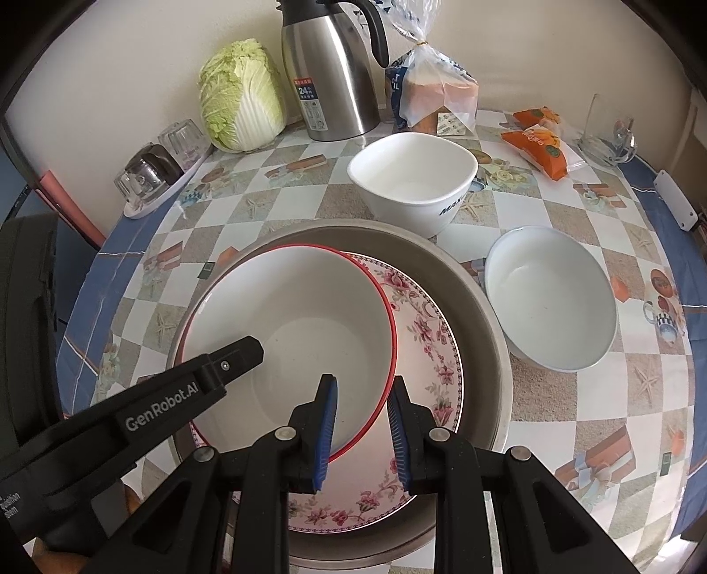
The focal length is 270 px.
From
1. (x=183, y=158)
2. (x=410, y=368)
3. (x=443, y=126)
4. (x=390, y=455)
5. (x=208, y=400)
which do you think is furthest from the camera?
(x=183, y=158)

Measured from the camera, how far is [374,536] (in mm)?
107

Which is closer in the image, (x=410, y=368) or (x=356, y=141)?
(x=410, y=368)

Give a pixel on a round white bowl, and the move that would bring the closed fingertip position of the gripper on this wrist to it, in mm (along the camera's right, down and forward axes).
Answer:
(552, 309), offset (157, -38, 51)

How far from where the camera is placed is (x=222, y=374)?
0.382 ft

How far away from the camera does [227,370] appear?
0.400ft

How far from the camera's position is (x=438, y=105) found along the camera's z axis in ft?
0.881

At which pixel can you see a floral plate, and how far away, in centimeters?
(423, 345), 16.3 centimeters

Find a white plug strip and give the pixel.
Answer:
(674, 198)

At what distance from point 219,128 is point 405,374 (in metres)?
0.447

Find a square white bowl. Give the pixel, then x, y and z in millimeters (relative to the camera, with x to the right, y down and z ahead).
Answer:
[415, 181], at (65, -148, 278)

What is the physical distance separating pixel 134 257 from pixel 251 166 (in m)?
0.261

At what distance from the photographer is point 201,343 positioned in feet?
0.440

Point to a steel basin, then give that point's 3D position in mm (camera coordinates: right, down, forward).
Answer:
(481,309), at (72, -1, 148)

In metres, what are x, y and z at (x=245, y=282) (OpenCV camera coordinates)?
(-0.067, -0.017, 0.150)

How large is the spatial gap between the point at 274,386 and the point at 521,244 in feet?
0.676

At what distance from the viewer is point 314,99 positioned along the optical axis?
30.2 cm

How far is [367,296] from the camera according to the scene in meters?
0.135

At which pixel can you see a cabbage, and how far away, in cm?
(241, 97), 28.6 cm

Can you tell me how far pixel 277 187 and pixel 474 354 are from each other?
1.058 ft

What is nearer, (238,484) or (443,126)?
(238,484)

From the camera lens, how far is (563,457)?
14.2 cm

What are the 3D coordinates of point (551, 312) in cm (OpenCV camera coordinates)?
(15.7, 0.1, 18.1)
